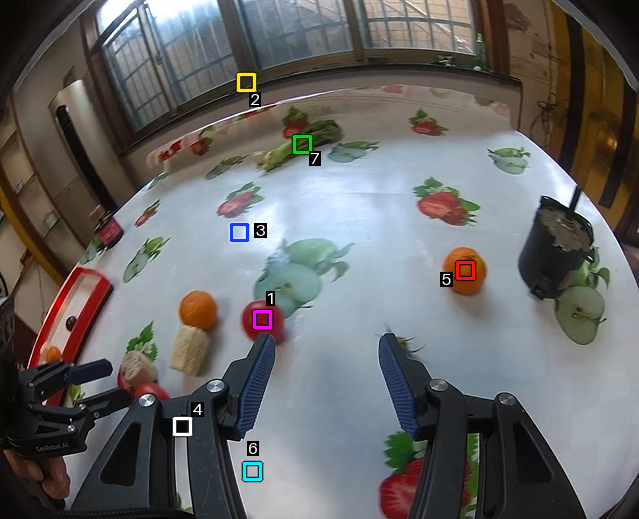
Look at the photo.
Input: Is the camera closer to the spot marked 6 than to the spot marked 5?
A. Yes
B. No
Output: A. Yes
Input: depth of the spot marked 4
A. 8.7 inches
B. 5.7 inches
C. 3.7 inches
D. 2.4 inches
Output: D. 2.4 inches
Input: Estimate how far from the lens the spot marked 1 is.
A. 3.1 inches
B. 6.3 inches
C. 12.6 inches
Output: B. 6.3 inches
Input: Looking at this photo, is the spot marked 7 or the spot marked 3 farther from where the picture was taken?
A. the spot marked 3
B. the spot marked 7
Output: B. the spot marked 7
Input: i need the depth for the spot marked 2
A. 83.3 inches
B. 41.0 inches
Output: B. 41.0 inches
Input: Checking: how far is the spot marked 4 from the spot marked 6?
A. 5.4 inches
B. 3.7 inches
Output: B. 3.7 inches
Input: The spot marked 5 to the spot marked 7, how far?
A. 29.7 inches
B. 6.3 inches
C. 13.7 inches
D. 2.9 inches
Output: C. 13.7 inches
